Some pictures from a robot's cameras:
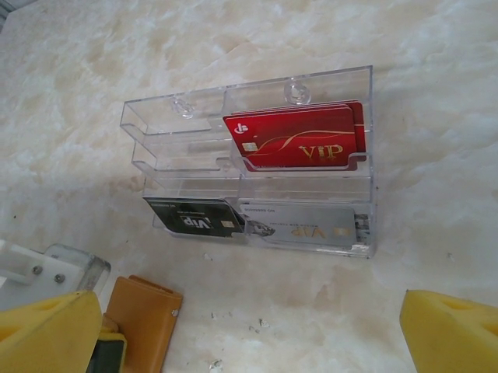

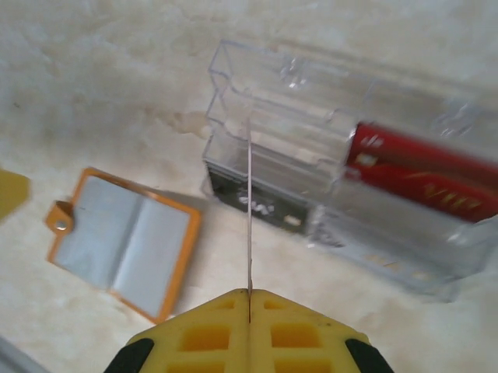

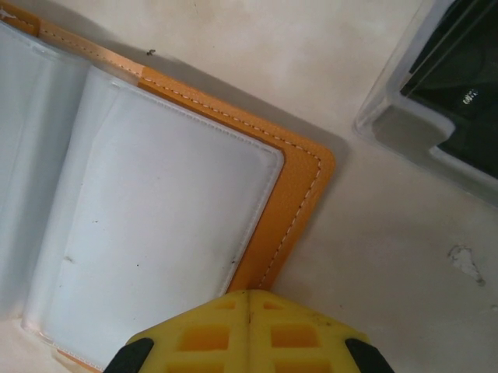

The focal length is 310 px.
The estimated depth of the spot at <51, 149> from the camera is 90 millimetres.
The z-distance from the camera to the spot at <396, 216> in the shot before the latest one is 242 millimetres.
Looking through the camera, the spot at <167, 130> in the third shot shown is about 84 millimetres away.
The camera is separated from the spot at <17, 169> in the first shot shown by 477 millimetres.
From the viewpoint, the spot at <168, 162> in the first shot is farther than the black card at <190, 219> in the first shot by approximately 57 millimetres.
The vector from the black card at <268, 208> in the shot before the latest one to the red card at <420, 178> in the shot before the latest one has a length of 107 millimetres.
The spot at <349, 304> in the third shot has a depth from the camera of 89 millimetres.
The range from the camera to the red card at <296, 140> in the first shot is 210 millimetres.
